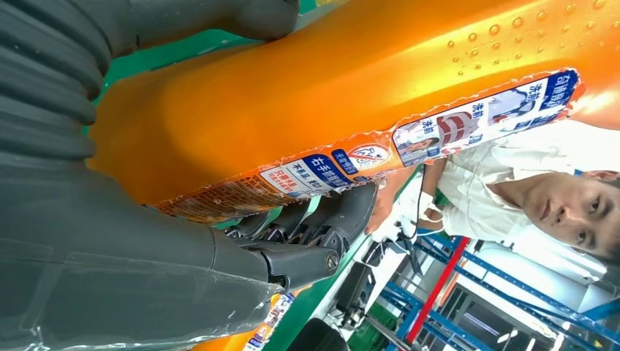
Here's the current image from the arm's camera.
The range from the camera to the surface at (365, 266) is 91.0 cm.
